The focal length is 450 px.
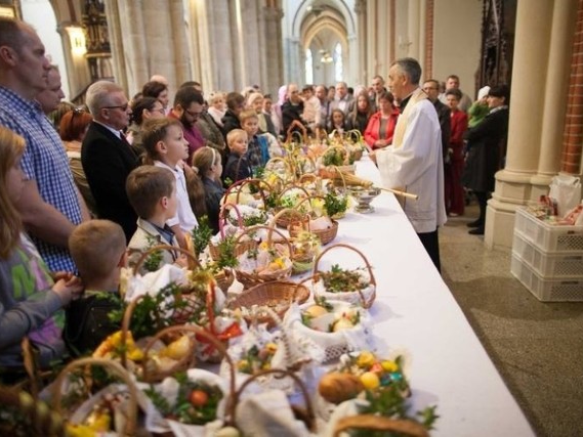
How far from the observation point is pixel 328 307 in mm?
1771

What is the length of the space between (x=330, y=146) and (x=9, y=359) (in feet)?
12.8

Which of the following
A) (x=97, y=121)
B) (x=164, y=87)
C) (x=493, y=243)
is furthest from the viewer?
(x=493, y=243)

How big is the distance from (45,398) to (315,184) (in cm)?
281

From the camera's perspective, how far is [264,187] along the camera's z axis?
362cm

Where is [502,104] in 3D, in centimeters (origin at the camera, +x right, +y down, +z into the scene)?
(280, -151, 592)

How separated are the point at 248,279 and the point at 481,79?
8677 mm

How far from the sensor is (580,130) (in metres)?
4.25

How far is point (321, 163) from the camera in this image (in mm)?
4879

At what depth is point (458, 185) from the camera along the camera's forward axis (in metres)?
6.93

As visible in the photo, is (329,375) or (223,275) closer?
(329,375)

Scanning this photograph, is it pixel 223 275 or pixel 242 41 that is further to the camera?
pixel 242 41

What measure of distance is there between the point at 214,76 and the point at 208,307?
11.9m

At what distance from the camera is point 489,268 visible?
4831 mm

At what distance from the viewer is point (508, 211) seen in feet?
16.7

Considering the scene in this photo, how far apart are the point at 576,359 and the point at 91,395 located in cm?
318

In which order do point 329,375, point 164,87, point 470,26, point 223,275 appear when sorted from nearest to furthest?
point 329,375 < point 223,275 < point 164,87 < point 470,26

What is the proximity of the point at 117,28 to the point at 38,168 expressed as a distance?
23.3 ft

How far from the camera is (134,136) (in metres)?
4.03

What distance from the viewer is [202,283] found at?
1.70 meters

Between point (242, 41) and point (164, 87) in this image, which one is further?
point (242, 41)

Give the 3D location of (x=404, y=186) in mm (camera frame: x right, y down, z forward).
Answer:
(1004, -283, 3972)

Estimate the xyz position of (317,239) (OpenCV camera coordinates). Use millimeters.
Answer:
(146, 123, 2545)
